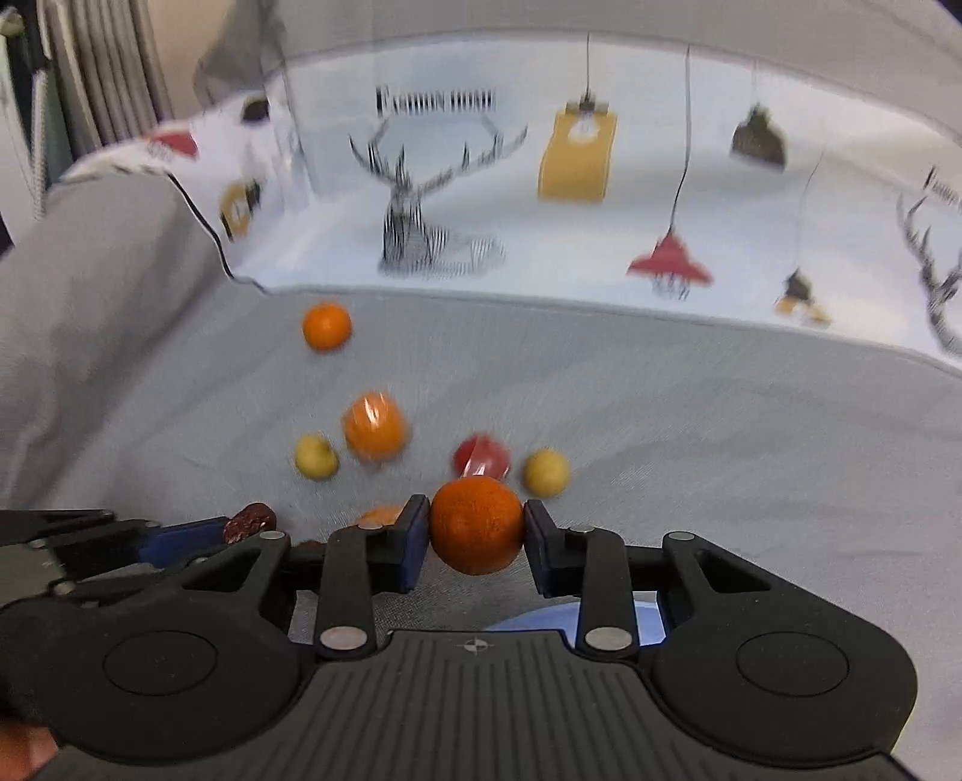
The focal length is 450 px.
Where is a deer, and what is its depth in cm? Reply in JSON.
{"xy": [415, 248], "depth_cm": 41.6}
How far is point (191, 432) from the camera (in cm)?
29.0
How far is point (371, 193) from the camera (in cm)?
44.4
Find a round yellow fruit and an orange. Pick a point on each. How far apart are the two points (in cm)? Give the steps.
Round yellow fruit: at (546, 467), depth ≈ 24.0 cm
Orange: at (475, 513), depth ≈ 13.0 cm
Difference in the image plane ≈ 3.8 cm
Depth difference = 24.0 - 13.0 = 11.0 cm
Straight-line distance = sqrt(difference in the image plane^2 + depth difference^2) = sqrt(3.8^2 + 11.0^2) = 11.6 cm
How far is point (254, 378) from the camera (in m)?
0.325
